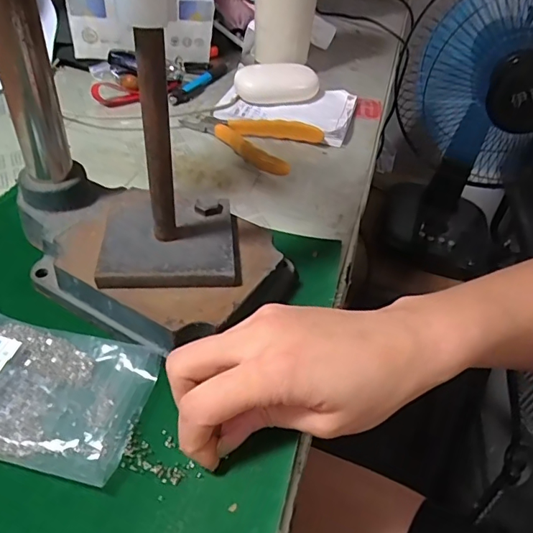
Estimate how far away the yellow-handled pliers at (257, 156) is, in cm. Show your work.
Edges: (181, 126), (323, 131)
True size parallel to the image plane ≈ 14.1 cm
Size in the image = √((323 − 181)² + (131 − 126)²) = 142 px
Focal length ≈ 480 px
Depth = focal length × true size / size in the image = 480 × 14.1 / 142 = 47.7 cm
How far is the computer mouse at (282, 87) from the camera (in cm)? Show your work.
Edges: (233, 85), (319, 82)
True size parallel to the image plane ≈ 9.8 cm
Size in the image = √((319 − 233)² + (85 − 82)²) = 86 px
Depth = focal length × true size / size in the image = 480 × 9.8 / 86 = 54.7 cm
